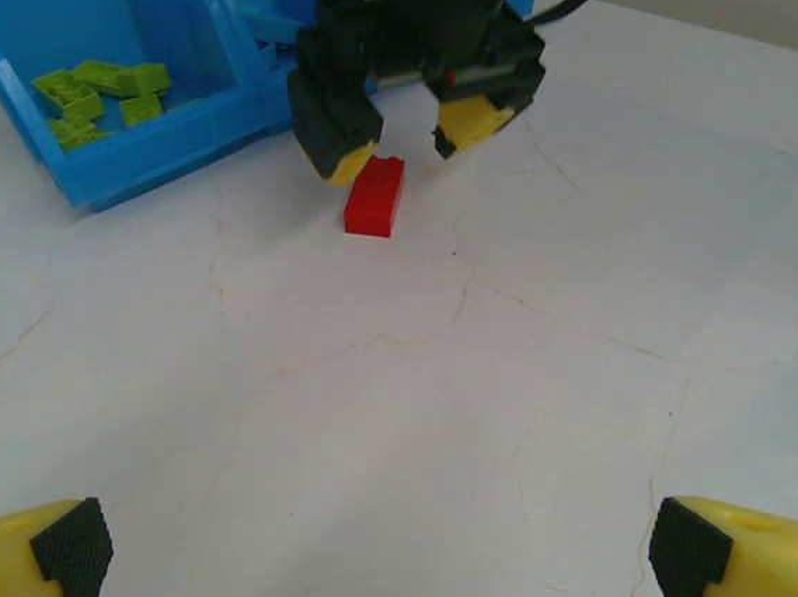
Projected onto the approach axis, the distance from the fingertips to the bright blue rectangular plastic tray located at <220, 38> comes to 0.36 m.
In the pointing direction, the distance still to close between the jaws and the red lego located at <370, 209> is 0.29 m.
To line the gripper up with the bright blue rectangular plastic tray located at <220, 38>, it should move 0.11 m to the left and 0.08 m up.
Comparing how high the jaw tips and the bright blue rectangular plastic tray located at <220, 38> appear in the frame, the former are lower.
